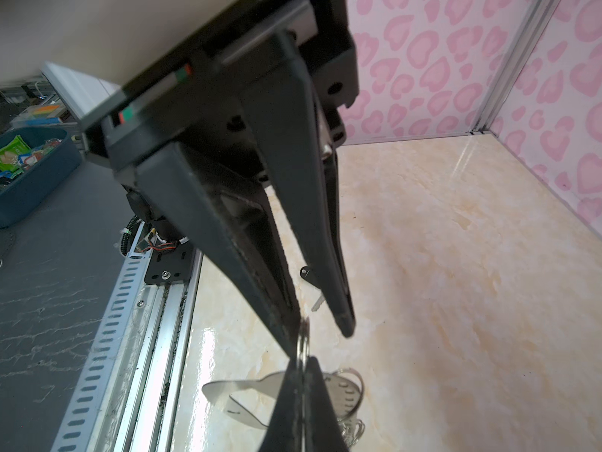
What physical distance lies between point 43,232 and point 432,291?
2.305 ft

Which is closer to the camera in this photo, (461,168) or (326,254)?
(326,254)

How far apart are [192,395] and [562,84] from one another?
2.782 feet

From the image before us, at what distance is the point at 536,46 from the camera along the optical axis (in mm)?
566

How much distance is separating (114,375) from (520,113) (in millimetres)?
935

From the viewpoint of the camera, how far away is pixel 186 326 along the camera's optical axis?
36.9 centimetres

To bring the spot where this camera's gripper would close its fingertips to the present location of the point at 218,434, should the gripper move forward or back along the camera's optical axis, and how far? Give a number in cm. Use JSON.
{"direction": "forward", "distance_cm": 19.6}

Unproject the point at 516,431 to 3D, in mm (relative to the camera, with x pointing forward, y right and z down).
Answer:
(284, 245, 218)

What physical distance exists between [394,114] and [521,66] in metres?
0.29

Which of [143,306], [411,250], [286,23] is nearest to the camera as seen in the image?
[286,23]

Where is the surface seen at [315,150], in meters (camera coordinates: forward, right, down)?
(0.074, 0.004, -0.021)

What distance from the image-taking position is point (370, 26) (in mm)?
552

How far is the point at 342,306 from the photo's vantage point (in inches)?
3.42

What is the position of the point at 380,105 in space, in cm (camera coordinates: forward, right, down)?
(67.3, 21.1, -29.9)

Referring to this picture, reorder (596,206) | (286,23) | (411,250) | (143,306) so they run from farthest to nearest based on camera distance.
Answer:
1. (596,206)
2. (411,250)
3. (143,306)
4. (286,23)

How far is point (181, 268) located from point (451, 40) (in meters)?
0.73

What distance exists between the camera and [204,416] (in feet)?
0.99

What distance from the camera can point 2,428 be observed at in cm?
29.6

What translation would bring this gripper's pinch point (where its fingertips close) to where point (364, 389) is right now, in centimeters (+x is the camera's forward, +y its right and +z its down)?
(21.9, 8.0, 13.9)

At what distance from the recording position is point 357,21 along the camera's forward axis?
0.55 m

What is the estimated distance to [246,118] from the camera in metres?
0.07

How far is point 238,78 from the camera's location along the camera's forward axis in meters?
0.07

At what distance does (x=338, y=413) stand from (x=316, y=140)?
5.98 inches

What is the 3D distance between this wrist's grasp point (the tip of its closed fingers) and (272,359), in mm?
272

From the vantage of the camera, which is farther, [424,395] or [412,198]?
[412,198]

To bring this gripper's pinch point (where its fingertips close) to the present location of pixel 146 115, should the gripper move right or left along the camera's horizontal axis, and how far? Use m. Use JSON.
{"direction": "left", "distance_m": 0.046}

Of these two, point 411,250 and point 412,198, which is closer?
point 411,250
